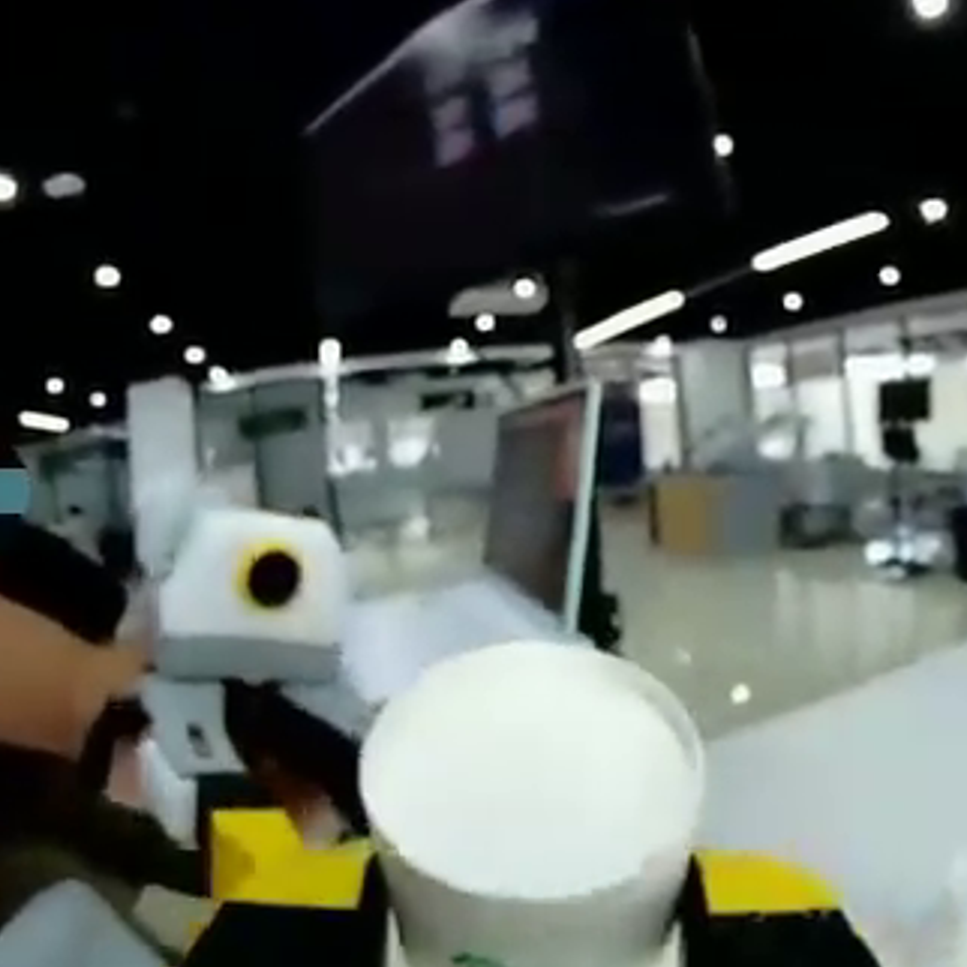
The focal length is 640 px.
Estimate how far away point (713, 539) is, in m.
5.16
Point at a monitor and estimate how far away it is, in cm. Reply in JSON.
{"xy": [533, 548], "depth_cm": 66.6}
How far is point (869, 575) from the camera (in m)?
4.44
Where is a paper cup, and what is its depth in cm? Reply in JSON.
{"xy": [533, 779], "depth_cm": 9.1}
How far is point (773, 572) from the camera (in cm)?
484.6
